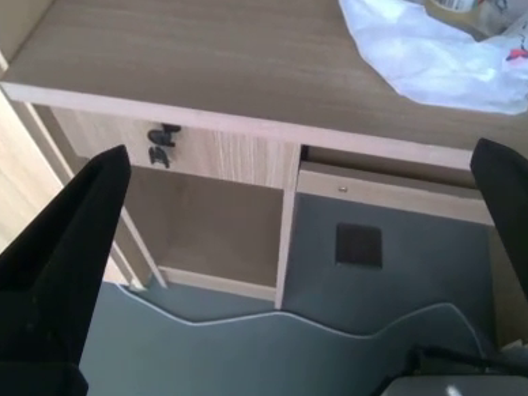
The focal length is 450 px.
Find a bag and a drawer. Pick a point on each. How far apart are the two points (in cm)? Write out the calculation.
Bag: pixel (452, 71), depth ~ 40.8 cm
Drawer: pixel (212, 154), depth ~ 53.4 cm
Difference in the image plane ~ 23.9 cm
Depth difference = 53.4 - 40.8 = 12.6 cm
Total distance = sqrt(difference in the image plane**2 + depth difference**2) = sqrt(23.9**2 + 12.6**2) = 27.0 cm
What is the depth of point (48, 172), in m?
0.63
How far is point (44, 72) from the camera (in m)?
0.47
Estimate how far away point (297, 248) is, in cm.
115.4
